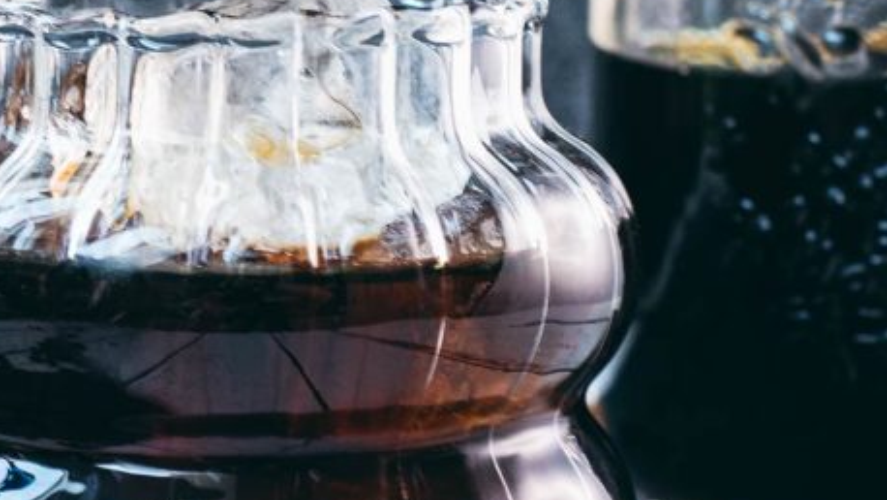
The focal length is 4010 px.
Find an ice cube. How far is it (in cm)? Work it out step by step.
Pixel: (279, 123)
Edges: (132, 99), (461, 159)
Apparent size = sqrt((461 - 132)^2 + (159 - 99)^2) = 334 px
Physical size ≈ 3.7 cm
Distance = focal length * physical size / apparent size = 4010 * 3.7 / 334 = 44.4 cm
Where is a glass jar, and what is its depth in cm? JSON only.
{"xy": [244, 371], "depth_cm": 43.5}
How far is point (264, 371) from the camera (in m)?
0.435
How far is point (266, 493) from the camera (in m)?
0.438
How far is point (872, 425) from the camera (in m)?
0.527
